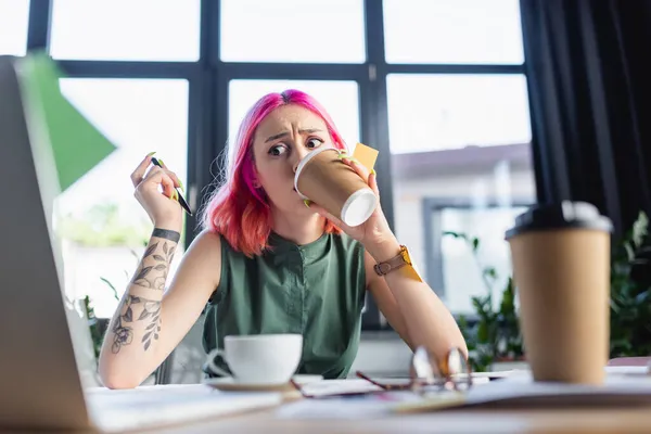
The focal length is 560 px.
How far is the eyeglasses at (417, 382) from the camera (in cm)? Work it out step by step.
Endpoints: (290, 380), (471, 372)
Physical span: about 20.7 cm
Span in the image = sqrt((471 - 290)^2 + (380 - 372)^2) = 181 px
Depth = focal length * physical span / span in the image = 560 * 20.7 / 181 = 64.0 cm
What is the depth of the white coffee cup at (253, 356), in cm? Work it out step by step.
Endpoints: (206, 358), (300, 358)
Physical span: about 10.6 cm
Span in the image = 300 - 206 = 94 px
Depth = focal length * physical span / span in the image = 560 * 10.6 / 94 = 63.1 cm
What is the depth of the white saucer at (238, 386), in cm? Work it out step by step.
Endpoints: (204, 382), (322, 379)
Physical span: about 12.8 cm
Span in the image = sqrt((322 - 204)^2 + (382 - 379)^2) = 118 px
Depth = focal length * physical span / span in the image = 560 * 12.8 / 118 = 60.7 cm
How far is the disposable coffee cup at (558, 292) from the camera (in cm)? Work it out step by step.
Endpoints: (562, 201), (559, 381)
Physical span: about 16.8 cm
Span in the image = sqrt((562 - 559)^2 + (381 - 201)^2) = 180 px
Depth = focal length * physical span / span in the image = 560 * 16.8 / 180 = 52.3 cm
